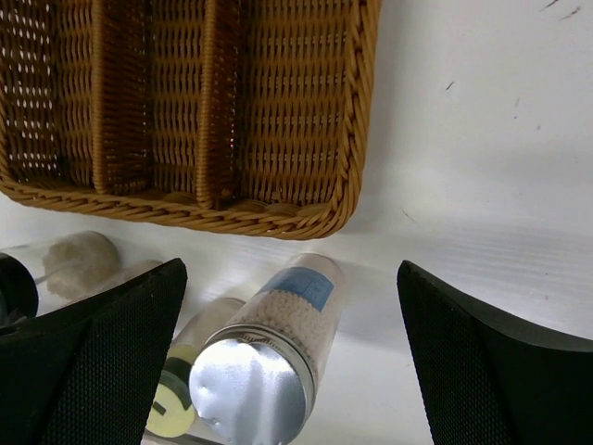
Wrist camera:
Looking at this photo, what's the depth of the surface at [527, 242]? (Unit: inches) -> 10.3 inches
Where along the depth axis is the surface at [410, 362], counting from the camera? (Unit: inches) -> 11.7 inches
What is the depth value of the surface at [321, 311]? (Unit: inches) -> 8.3 inches
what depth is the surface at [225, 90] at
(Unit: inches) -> 10.2 inches
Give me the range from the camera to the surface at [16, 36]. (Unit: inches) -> 11.2 inches
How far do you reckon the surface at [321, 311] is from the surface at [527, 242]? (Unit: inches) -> 6.5 inches
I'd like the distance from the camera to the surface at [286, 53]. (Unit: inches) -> 10.7 inches
